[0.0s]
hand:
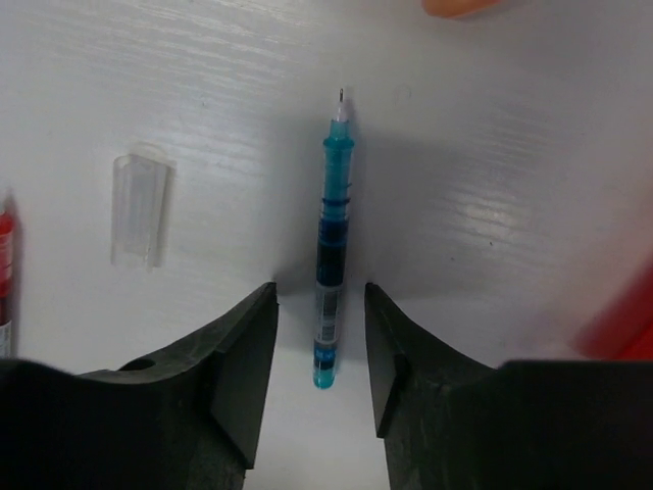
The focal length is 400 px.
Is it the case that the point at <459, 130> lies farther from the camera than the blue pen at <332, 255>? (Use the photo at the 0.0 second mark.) no
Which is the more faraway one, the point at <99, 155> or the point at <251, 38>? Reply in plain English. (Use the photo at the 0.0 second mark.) I'd go with the point at <99, 155>.
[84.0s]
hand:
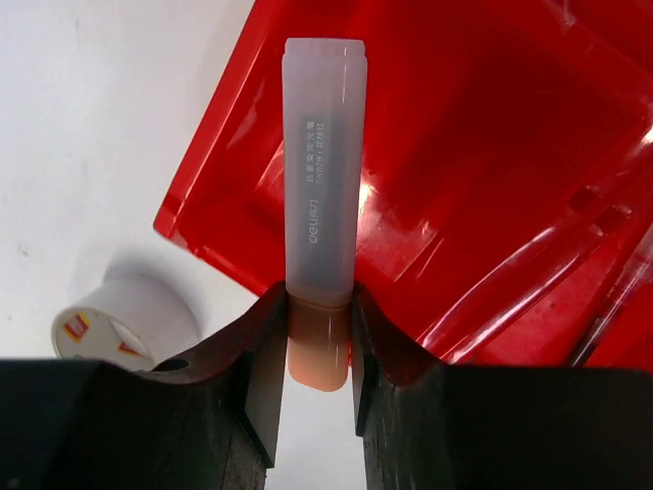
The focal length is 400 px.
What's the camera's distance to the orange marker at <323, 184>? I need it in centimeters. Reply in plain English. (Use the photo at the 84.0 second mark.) Estimated at 11.3 centimeters.
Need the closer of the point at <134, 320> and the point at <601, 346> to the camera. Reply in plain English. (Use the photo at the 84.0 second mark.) Should be the point at <601, 346>.
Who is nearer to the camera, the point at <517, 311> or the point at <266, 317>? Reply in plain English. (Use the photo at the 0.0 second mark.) Pretty sure it's the point at <266, 317>.
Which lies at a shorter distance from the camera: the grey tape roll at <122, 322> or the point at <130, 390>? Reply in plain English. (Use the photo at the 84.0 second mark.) The closer one is the point at <130, 390>.
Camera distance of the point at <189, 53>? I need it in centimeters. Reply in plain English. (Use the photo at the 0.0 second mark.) The depth is 10.6 centimeters.
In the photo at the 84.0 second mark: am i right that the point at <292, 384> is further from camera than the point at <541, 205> yes
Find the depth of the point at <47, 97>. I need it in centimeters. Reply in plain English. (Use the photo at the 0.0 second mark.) 11.4 centimeters or so.
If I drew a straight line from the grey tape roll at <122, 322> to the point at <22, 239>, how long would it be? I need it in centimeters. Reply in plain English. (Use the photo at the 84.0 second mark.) Somewhere around 13.2 centimeters.
